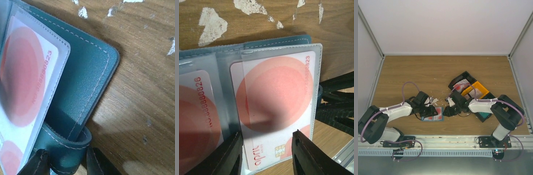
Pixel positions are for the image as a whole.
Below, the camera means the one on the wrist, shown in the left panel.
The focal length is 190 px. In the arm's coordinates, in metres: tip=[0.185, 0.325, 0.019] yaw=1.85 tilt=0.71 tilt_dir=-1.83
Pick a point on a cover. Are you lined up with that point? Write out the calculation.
Cover: pixel (86, 74)
Spot straight below the gripper: (68, 158)
Error right in the picture ≈ 0.009 m
Error up in the picture ≈ 0.042 m
Picture right, in the arm's axes = (cos(yaw), sin(yaw)) = (cos(1.85), sin(1.85)) = (-0.276, 0.961)
Picture up, in the arm's axes = (-sin(yaw), cos(yaw)) = (-0.961, -0.276)
Move = error right · picture right + error up · picture up = 0.009 · (-0.276, 0.961) + 0.042 · (-0.961, -0.276) = (-0.043, -0.003) m
Goal = tip + move = (0.185, 0.325) + (-0.043, -0.003) = (0.142, 0.322) m
Length of the move = √((-0.043)² + (-0.003)²) = 0.043 m
Lined up (within 0.02 m)? 0.043 ≥ 0.02, so no
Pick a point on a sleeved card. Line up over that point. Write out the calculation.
Sleeved card: pixel (26, 79)
Spot straight below the gripper: (68, 158)
Error right in the picture ≈ -0.020 m
Error up in the picture ≈ 0.040 m
Picture right, in the arm's axes = (cos(yaw), sin(yaw)) = (cos(1.85), sin(1.85)) = (-0.276, 0.961)
Picture up, in the arm's axes = (-sin(yaw), cos(yaw)) = (-0.961, -0.276)
Move = error right · picture right + error up · picture up = -0.020 · (-0.276, 0.961) + 0.040 · (-0.961, -0.276) = (-0.033, -0.030) m
Goal = tip + move = (0.185, 0.325) + (-0.033, -0.030) = (0.152, 0.295) m
Length of the move = √((-0.033)² + (-0.030)²) = 0.045 m
Lined up already (within 0.02 m)? 0.045 ≥ 0.02, so no
